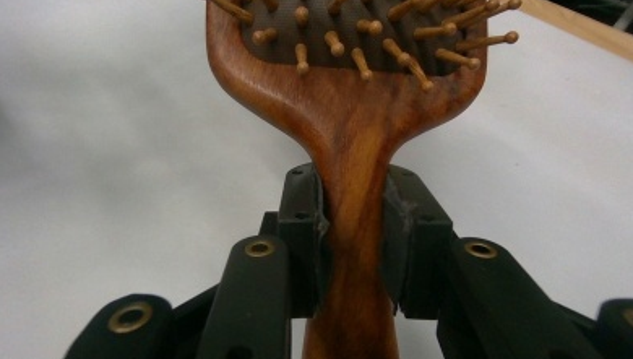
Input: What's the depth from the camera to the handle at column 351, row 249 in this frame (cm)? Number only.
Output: 8.6
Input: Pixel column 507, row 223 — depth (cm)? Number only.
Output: 21.2
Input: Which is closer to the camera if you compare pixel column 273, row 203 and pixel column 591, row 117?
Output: pixel column 273, row 203
